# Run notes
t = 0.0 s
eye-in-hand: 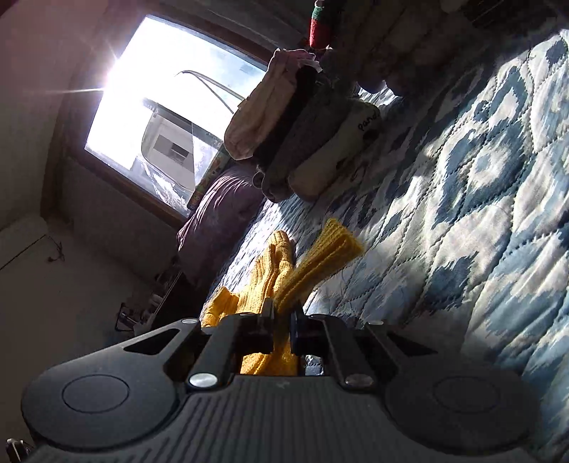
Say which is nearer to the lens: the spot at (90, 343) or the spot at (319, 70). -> That would be the spot at (319, 70).
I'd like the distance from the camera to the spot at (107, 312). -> Roughly 1.8 m from the viewpoint.
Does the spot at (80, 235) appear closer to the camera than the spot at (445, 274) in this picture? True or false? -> False
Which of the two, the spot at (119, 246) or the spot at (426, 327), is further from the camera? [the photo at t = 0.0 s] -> The spot at (119, 246) is further away.
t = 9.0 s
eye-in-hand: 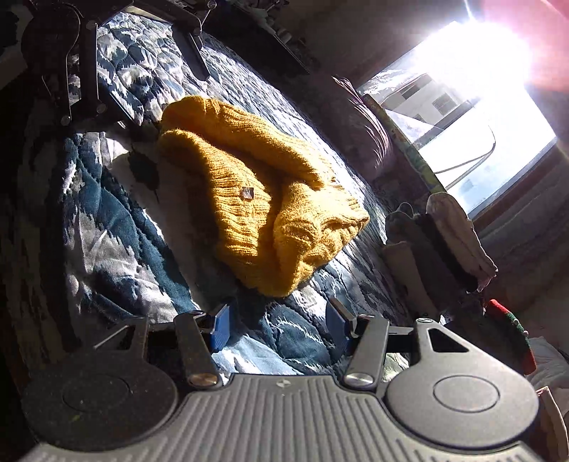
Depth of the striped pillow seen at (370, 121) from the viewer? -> Maybe 1.3 m.
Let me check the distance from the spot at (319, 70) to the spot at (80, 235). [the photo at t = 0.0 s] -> approx 2.7 m
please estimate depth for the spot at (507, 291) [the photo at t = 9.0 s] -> Maybe 1.4 m.
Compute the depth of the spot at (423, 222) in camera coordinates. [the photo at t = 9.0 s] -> I'd estimate 0.5 m.
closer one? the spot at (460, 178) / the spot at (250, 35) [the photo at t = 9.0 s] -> The spot at (250, 35) is nearer the lens.
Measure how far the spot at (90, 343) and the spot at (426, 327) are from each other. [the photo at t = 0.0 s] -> It comes to 2.2 m.
